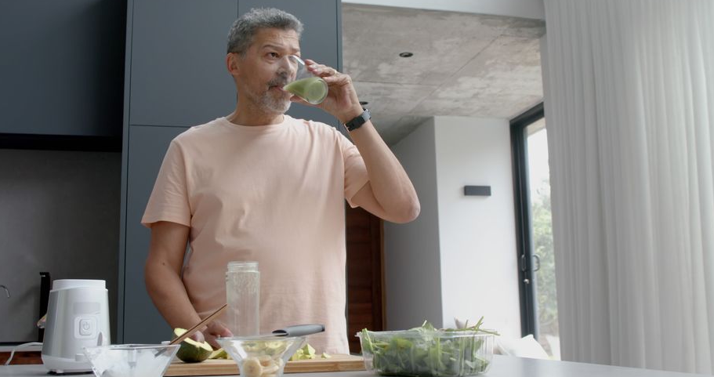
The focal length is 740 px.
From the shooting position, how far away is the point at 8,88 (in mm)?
3172

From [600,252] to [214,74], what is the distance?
1.98m

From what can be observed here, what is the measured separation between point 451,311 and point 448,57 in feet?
7.11

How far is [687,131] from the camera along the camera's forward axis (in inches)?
118

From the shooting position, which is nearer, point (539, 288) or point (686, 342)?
point (686, 342)

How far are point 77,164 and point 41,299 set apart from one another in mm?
653

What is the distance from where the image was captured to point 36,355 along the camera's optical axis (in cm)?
301

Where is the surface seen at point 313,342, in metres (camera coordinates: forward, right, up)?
(1.72, -0.10, -0.36)

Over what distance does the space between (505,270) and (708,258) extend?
3.25m

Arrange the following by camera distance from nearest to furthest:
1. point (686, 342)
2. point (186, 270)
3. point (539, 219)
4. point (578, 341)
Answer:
point (186, 270) < point (686, 342) < point (578, 341) < point (539, 219)

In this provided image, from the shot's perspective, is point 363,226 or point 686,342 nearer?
point 686,342

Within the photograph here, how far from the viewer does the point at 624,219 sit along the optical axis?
3359 mm

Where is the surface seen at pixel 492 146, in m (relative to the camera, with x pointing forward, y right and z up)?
(6.21, 1.13, 0.35)

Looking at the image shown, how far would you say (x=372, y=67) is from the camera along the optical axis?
192 inches

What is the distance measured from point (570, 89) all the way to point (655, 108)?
2.30ft

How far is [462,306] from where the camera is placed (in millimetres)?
5900

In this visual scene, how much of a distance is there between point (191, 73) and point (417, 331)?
2419mm

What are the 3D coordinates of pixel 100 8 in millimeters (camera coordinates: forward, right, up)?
(3311, -1150, 809)

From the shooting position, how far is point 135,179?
3036 millimetres

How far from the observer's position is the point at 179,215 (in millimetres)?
1760

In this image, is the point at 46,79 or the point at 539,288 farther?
the point at 539,288

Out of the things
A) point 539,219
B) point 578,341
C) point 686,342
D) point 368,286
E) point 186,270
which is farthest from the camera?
point 368,286

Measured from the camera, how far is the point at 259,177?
182 centimetres
